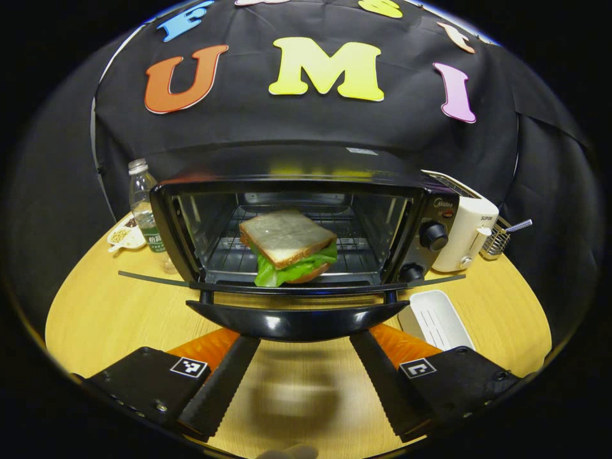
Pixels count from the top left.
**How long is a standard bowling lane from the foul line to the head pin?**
A standard bowling lane is about 18.3 metres (60 feet) from the foul line to the head pin.

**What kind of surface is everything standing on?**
A light wooden table

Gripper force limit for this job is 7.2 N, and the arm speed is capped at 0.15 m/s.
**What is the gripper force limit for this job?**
7.2 N

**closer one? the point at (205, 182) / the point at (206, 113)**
the point at (205, 182)

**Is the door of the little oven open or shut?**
Open

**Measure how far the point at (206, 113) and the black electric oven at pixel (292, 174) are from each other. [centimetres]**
51.4 cm

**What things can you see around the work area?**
Toaster oven, sandwich, bottle, white toaster, white tray, colourful letters

